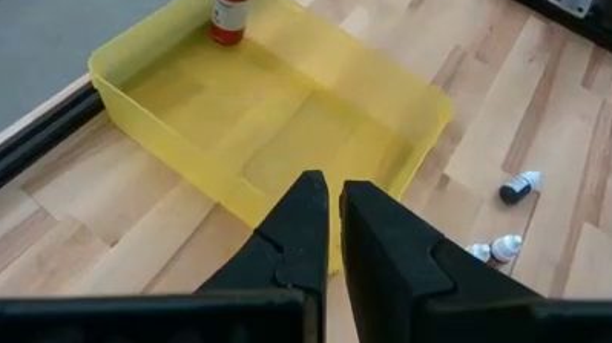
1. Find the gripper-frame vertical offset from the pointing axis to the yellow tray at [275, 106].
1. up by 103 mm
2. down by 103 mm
2
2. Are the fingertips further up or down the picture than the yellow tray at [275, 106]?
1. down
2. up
1
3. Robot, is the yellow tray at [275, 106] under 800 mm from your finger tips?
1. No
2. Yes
2
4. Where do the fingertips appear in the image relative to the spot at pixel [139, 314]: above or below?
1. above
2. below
1
